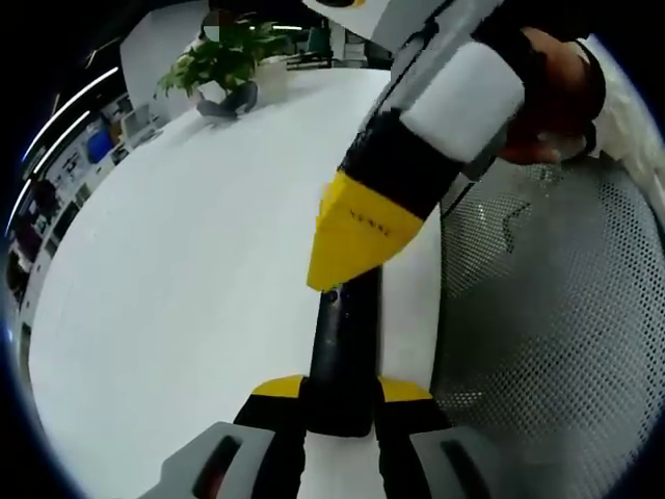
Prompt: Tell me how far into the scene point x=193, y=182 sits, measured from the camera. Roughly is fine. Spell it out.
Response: ten inches

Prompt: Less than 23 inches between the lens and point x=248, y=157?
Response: yes

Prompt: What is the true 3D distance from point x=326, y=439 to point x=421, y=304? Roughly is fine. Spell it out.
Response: four inches

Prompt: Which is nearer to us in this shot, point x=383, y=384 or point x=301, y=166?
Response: point x=383, y=384

